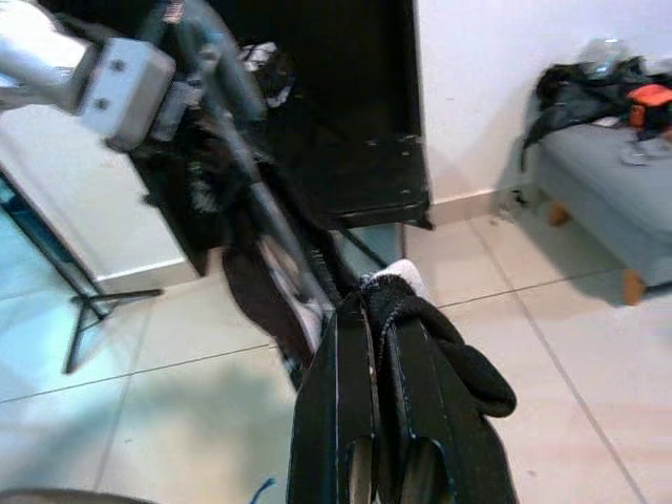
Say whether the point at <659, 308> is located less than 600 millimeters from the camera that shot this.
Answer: No
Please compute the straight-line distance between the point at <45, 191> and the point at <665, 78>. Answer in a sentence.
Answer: The distance is about 1628 millimeters.
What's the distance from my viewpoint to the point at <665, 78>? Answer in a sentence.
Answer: It's about 1036 millimeters away.
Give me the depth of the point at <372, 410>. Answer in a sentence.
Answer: It's roughly 69 millimeters from the lens.
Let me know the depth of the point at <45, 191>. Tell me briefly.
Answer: About 1158 millimeters from the camera.
